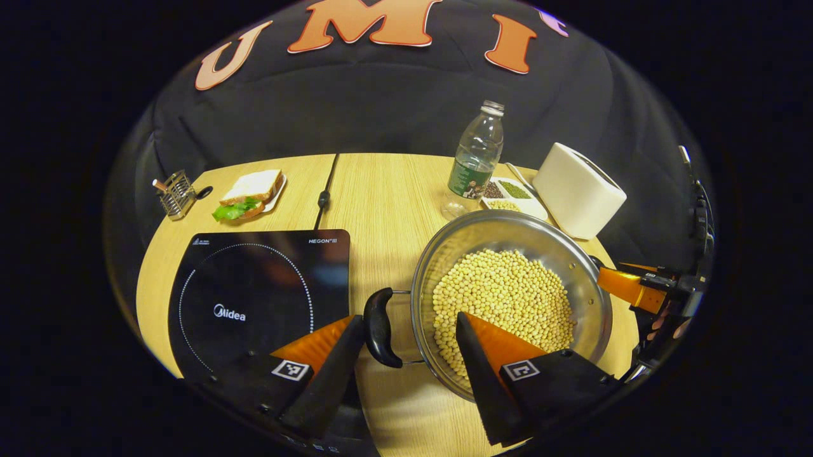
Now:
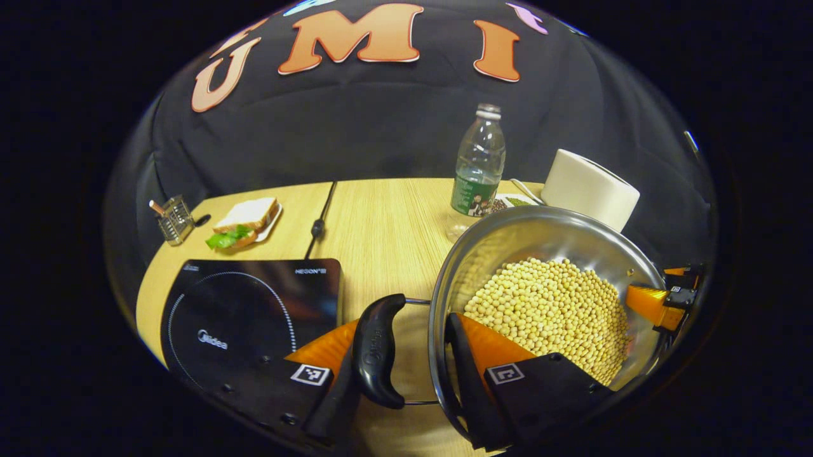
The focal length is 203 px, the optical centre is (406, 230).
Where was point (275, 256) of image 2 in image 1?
[283, 227]
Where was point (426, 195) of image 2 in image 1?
[425, 172]
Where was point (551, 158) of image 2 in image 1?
[547, 150]
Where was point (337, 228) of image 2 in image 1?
[341, 200]
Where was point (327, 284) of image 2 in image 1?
[338, 252]
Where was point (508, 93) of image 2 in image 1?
[515, 84]
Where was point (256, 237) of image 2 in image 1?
[264, 208]
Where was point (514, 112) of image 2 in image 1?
[518, 101]
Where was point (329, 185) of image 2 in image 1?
[332, 158]
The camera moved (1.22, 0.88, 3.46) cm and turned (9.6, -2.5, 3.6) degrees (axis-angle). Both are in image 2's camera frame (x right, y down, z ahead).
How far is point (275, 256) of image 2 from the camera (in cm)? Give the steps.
In image 1: (283, 227)
Lens distortion: too large to triangulate
Estimated depth ≈ 26.3 cm
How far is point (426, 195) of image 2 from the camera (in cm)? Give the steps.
In image 1: (425, 172)
Lens distortion: too large to triangulate
Estimated depth ≈ 44.0 cm
